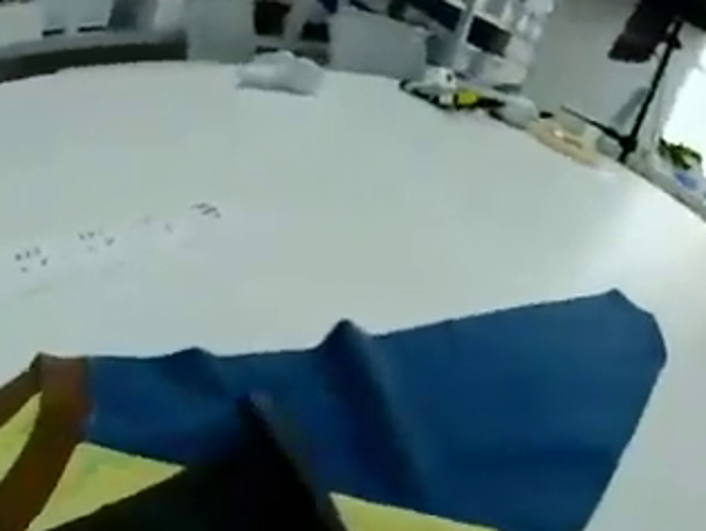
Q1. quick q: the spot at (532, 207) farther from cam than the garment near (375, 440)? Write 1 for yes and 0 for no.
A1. 1

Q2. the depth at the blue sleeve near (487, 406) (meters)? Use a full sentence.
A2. From where the picture was taken, the blue sleeve near (487, 406) is about 0.219 meters away.

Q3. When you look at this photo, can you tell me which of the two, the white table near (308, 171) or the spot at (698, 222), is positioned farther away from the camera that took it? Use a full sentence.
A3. Between the white table near (308, 171) and the spot at (698, 222), the greater distance from the camera belongs to the spot at (698, 222).

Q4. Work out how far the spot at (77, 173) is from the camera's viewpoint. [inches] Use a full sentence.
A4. The spot at (77, 173) has a depth from the camera of 13.2 inches.

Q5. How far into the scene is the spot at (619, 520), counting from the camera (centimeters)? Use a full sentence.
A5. The spot at (619, 520) has a depth from the camera of 17.7 centimeters.

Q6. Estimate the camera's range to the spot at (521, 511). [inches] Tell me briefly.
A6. The spot at (521, 511) is at a depth of 6.5 inches.

